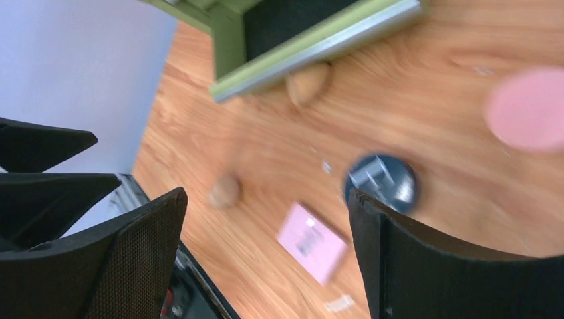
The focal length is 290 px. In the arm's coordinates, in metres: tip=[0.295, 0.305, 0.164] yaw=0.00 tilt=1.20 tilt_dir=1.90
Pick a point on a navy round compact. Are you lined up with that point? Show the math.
Navy round compact: pixel (380, 183)
Spot straight below the gripper: (379, 205)
Error right in the picture ≈ 0.013 m
Error up in the picture ≈ 0.017 m
Picture right, in the arm's axes = (cos(yaw), sin(yaw)) = (cos(0.00), sin(0.00)) = (1.000, 0.000)
Picture up, in the arm's axes = (-sin(yaw), cos(yaw)) = (0.000, 1.000)
Move = error right · picture right + error up · picture up = 0.013 · (1.000, 0.000) + 0.017 · (0.000, 1.000) = (0.013, 0.017) m
Target = tip + move = (0.295, 0.305) + (0.013, 0.017) = (0.308, 0.322) m
Length of the move = √(0.013² + 0.017²) = 0.021 m
Lined up (within 0.02 m)? 0.021 ≥ 0.02, so no
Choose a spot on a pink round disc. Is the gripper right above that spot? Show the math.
Pink round disc: pixel (529, 109)
Spot straight below the gripper: (379, 205)
Error right in the picture ≈ 0.113 m
Error up in the picture ≈ 0.058 m
Picture right, in the arm's axes = (cos(yaw), sin(yaw)) = (cos(0.00), sin(0.00)) = (1.000, 0.000)
Picture up, in the arm's axes = (-sin(yaw), cos(yaw)) = (0.000, 1.000)
Move = error right · picture right + error up · picture up = 0.113 · (1.000, 0.000) + 0.058 · (0.000, 1.000) = (0.113, 0.058) m
Target = tip + move = (0.295, 0.305) + (0.113, 0.058) = (0.408, 0.363) m
Length of the move = √(0.113² + 0.058²) = 0.127 m
Lined up (within 0.02 m)? 0.127 ≥ 0.02, so no
